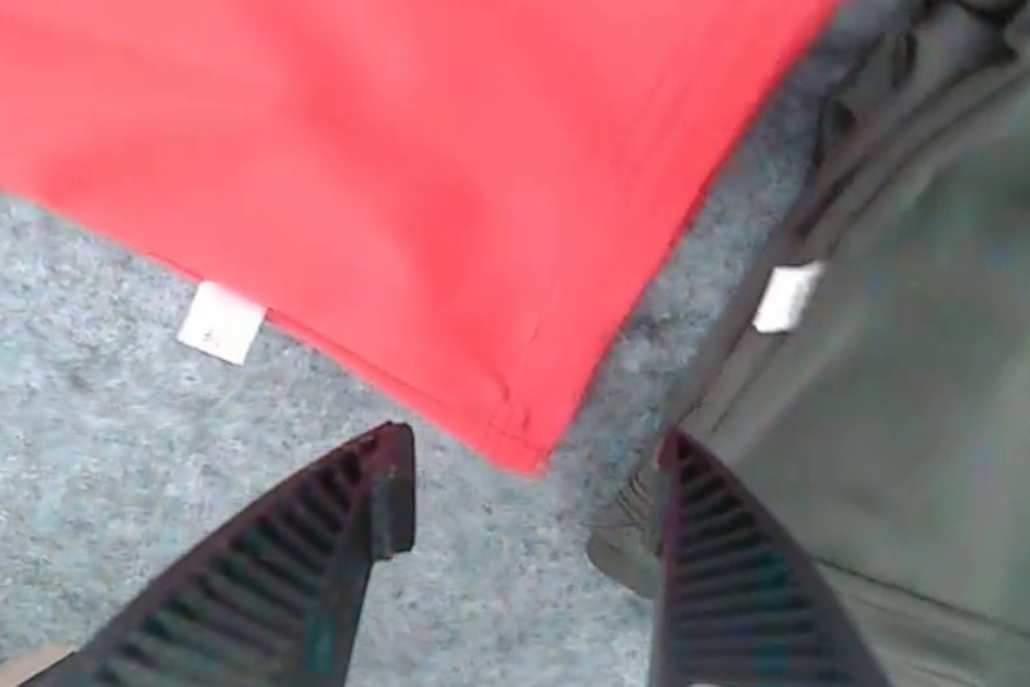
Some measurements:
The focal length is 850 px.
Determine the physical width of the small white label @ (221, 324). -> About 0.017 m
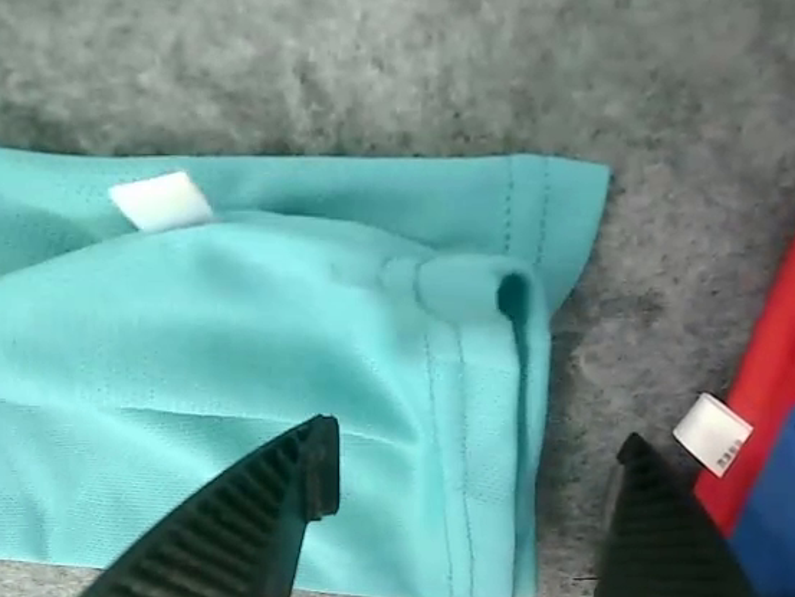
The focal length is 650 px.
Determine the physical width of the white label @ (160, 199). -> About 0.011 m
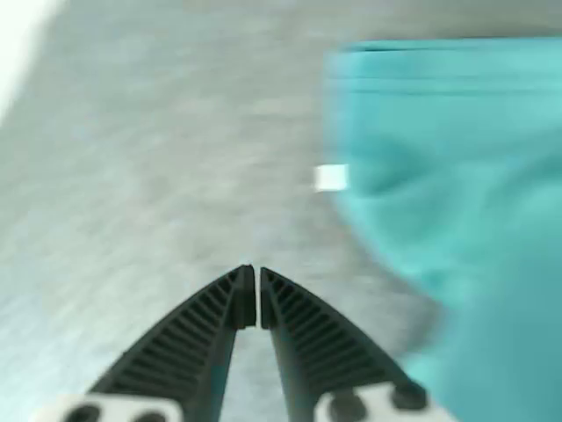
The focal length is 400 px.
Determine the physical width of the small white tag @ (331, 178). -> About 0.019 m
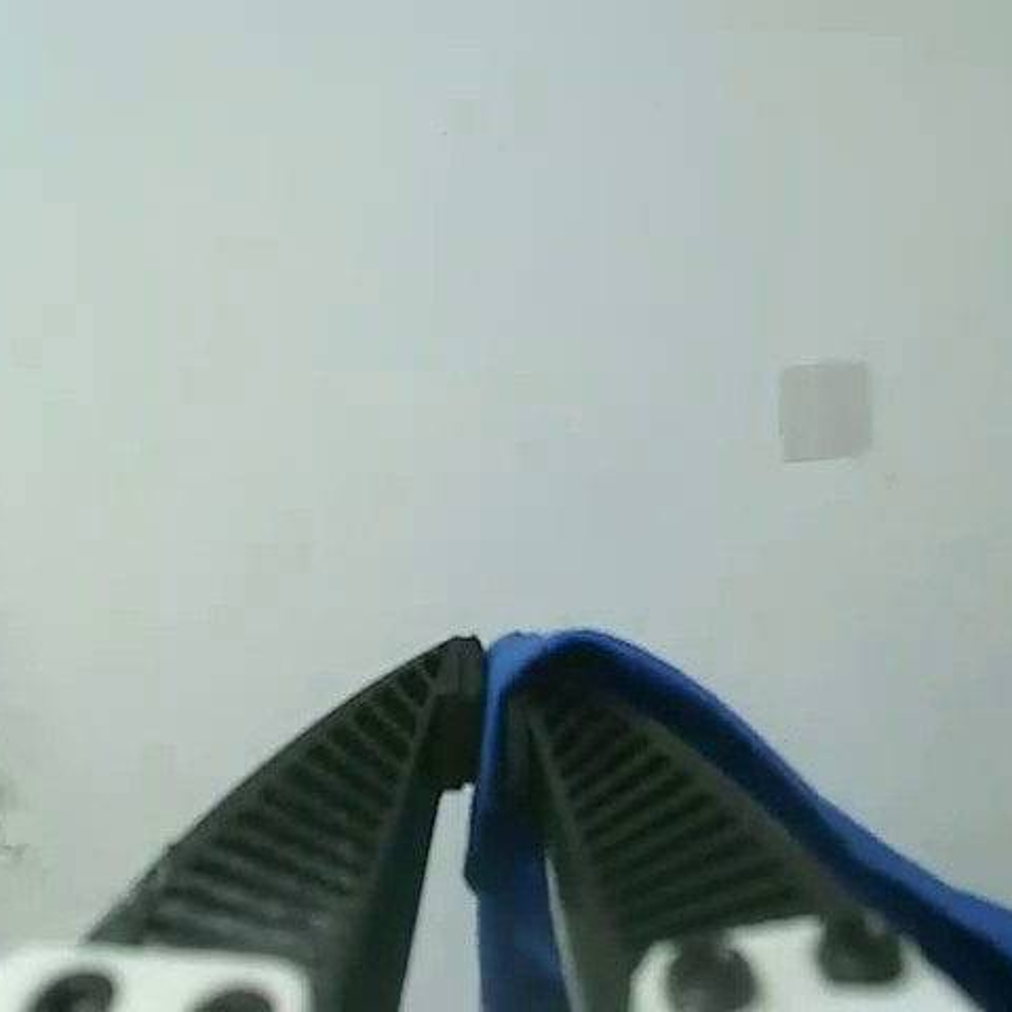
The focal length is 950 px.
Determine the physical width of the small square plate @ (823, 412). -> About 0.059 m
